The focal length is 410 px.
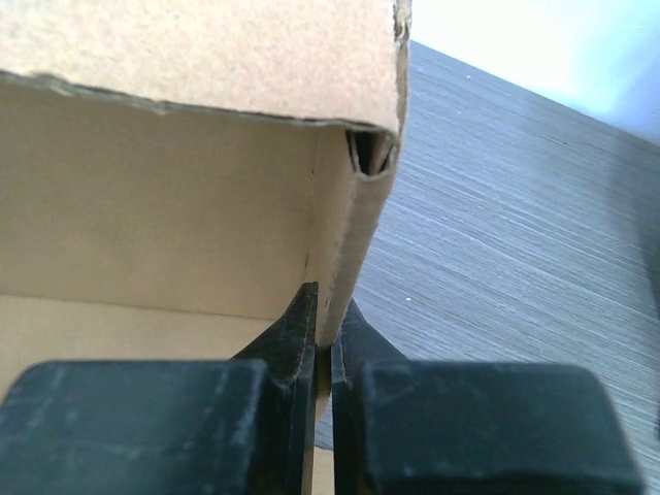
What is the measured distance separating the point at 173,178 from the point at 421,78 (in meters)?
0.282

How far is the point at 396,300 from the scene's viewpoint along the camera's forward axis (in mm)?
252

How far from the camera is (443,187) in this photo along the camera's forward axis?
1.004 feet

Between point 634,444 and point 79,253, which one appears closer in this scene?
point 634,444

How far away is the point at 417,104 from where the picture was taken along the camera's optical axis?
34.7cm

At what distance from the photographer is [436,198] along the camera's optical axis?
11.76 inches

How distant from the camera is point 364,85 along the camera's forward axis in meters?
0.061

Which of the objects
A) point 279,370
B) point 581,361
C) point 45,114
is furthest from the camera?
point 581,361

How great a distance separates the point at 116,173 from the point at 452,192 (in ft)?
0.752

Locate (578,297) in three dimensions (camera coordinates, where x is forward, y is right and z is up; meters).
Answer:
(0.277, 0.171, -0.035)

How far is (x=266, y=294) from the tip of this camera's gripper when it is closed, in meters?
0.067

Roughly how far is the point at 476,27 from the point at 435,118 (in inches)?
5.29

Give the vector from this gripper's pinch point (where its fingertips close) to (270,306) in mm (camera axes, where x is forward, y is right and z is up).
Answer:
(66, -30, -14)

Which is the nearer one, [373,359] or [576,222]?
[373,359]

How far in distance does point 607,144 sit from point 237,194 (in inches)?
14.33

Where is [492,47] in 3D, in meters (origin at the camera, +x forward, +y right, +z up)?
(0.407, 0.164, 0.203)

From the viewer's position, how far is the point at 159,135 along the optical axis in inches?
5.75

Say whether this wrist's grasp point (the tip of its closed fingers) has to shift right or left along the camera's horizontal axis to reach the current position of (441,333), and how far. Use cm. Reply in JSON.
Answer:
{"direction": "right", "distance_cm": 7.0}

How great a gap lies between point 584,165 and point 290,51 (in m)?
0.365

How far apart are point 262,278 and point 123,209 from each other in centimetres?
7.0

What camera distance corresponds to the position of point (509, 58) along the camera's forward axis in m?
0.408

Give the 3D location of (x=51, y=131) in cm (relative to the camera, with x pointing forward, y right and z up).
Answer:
(14.5, -10.2, 4.2)

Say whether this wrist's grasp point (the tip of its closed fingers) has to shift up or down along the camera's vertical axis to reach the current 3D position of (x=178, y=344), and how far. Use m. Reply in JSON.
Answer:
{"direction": "down", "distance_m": 0.032}

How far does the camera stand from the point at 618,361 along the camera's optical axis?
258mm

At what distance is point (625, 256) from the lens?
0.304 meters

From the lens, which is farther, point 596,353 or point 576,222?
point 576,222

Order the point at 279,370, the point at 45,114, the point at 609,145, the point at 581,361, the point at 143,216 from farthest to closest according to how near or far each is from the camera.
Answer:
the point at 609,145
the point at 581,361
the point at 143,216
the point at 45,114
the point at 279,370
